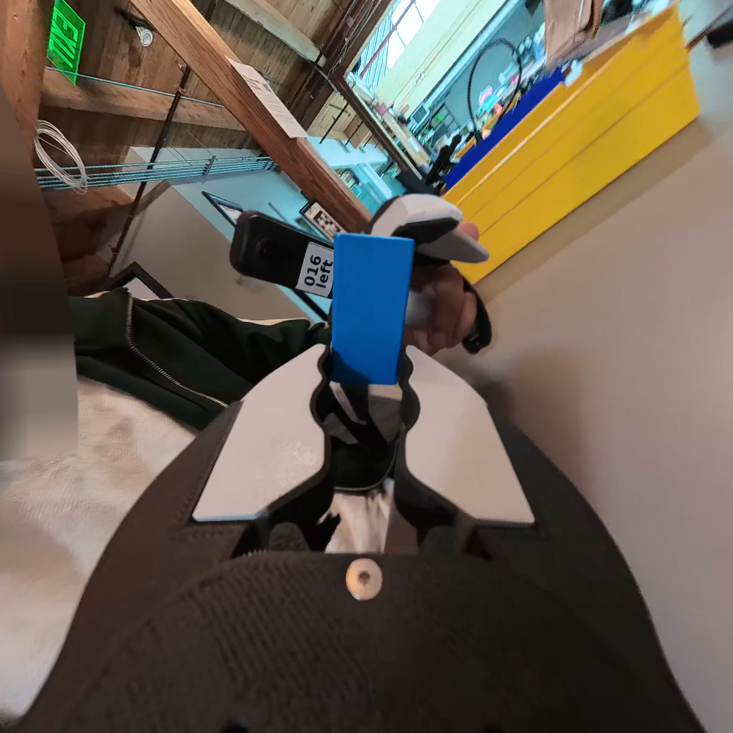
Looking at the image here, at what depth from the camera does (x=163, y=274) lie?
4.00 meters

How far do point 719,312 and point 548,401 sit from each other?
94 millimetres

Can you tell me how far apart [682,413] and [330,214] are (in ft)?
6.30

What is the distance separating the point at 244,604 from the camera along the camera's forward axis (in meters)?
0.05

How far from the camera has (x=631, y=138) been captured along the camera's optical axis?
32.2cm

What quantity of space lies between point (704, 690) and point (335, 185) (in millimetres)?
1973

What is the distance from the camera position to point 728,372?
0.14 m

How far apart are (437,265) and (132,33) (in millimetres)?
4253

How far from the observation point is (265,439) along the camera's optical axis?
3.19 inches

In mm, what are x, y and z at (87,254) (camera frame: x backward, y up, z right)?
(-3999, 1462, -3621)

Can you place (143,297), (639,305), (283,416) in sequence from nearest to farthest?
(283,416), (639,305), (143,297)

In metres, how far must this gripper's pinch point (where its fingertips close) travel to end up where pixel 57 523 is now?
0.25

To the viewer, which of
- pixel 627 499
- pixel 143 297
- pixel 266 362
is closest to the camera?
pixel 627 499

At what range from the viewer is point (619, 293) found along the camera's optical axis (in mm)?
223

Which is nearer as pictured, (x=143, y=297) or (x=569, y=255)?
(x=569, y=255)

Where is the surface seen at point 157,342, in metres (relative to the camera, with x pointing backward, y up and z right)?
(-0.349, 0.027, -0.238)

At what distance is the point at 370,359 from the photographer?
13.0 cm

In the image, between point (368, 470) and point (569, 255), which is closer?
point (569, 255)

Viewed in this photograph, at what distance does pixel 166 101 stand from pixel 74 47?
1.75 metres

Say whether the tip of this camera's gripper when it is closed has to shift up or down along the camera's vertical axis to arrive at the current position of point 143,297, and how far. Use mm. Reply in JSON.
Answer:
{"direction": "up", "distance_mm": 158}

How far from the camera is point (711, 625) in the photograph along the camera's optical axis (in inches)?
3.80

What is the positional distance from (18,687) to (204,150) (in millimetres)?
5519

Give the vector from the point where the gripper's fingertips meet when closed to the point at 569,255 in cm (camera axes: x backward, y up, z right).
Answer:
(-16.1, 10.3, 20.3)

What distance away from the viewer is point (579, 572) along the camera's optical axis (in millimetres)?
56

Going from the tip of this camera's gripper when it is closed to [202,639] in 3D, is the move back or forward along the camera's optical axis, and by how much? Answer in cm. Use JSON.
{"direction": "back", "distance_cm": 10.2}

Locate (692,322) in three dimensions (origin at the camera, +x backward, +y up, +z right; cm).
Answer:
(-16.8, 2.4, 17.8)

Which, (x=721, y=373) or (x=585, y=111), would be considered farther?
(x=585, y=111)
